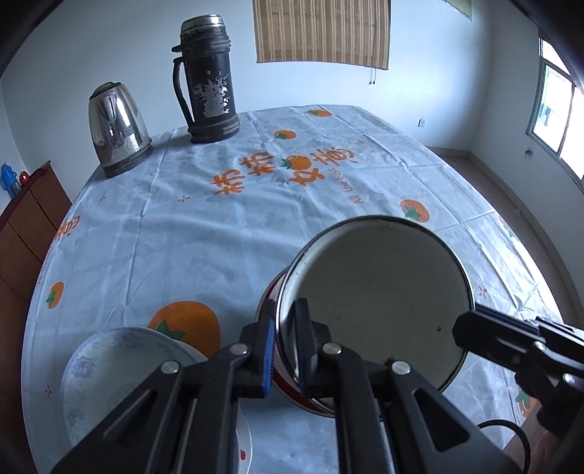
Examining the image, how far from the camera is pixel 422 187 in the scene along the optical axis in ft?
1.15

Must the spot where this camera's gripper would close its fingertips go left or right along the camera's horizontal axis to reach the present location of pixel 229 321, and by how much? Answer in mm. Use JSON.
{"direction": "left", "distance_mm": 55}

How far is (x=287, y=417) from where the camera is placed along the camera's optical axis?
0.15 metres

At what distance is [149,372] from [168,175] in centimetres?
37.7

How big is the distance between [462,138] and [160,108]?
3504mm

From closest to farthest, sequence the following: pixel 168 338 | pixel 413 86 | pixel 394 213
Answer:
pixel 168 338 → pixel 394 213 → pixel 413 86

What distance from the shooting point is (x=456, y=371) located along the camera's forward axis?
77 millimetres

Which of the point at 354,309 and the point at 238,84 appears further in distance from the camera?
the point at 238,84

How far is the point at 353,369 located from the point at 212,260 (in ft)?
0.73

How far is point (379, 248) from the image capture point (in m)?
0.12

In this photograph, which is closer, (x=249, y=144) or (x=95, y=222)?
(x=95, y=222)

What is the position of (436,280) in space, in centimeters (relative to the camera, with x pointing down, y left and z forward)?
(1.7, -8.5, 10.4)

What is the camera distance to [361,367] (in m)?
0.07

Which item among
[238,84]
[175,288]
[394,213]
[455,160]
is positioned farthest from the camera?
[455,160]

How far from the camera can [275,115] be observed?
601 millimetres

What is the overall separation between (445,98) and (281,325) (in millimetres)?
2950

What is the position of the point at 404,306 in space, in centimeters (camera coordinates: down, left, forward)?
(3.3, -6.9, 11.3)

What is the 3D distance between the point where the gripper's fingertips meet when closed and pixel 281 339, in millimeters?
30

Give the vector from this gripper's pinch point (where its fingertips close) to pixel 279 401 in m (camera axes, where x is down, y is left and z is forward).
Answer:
(0.094, 0.005, 0.028)

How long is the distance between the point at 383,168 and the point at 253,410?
0.44m

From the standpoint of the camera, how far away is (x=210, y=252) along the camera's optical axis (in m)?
0.26

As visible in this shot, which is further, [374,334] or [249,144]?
[249,144]

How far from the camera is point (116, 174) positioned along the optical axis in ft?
1.41

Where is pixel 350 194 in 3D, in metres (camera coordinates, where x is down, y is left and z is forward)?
(-0.085, -0.102, 0.329)

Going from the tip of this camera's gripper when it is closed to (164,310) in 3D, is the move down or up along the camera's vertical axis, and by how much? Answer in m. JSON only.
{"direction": "down", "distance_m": 0.032}

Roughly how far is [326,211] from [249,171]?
16.6cm

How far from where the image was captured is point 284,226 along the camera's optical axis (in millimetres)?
288
